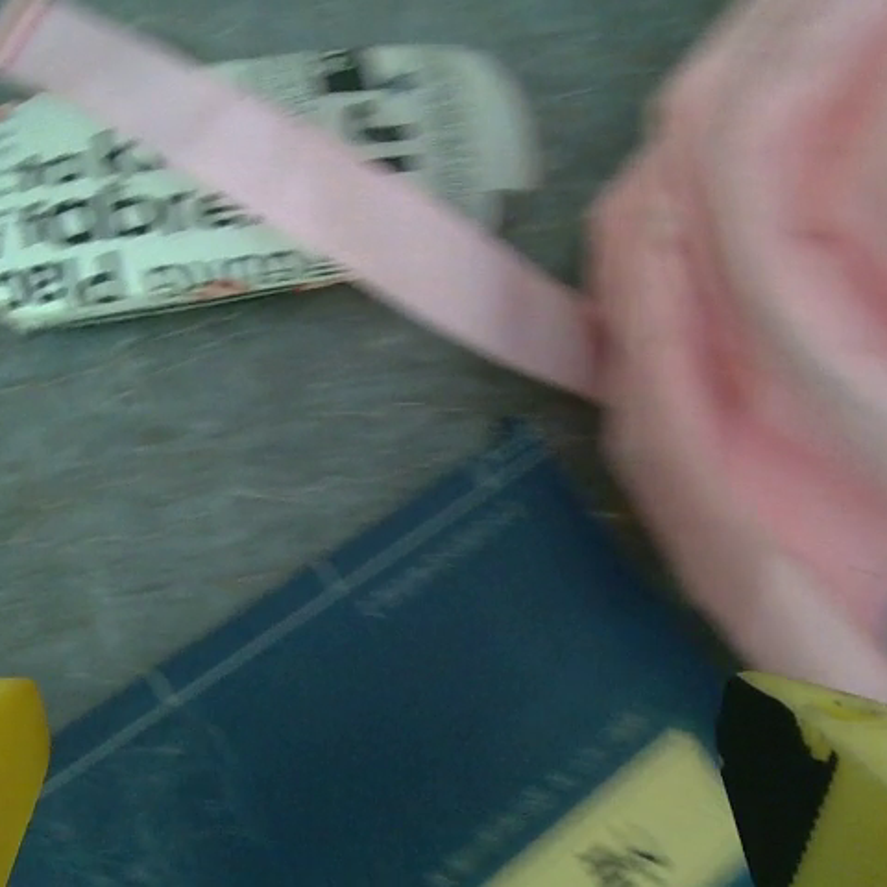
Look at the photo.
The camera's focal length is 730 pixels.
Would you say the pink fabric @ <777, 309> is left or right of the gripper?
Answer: Right.
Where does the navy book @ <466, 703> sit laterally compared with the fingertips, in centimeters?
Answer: 2 centimeters right.
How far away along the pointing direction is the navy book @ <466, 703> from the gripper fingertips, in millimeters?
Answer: About 65 millimeters.
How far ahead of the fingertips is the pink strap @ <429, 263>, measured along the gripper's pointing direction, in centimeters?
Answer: About 12 centimeters.
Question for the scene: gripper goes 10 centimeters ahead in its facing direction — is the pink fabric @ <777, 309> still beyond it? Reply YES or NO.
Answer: NO.
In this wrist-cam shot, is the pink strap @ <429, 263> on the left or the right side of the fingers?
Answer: Right.
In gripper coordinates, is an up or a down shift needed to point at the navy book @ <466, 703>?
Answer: Down.
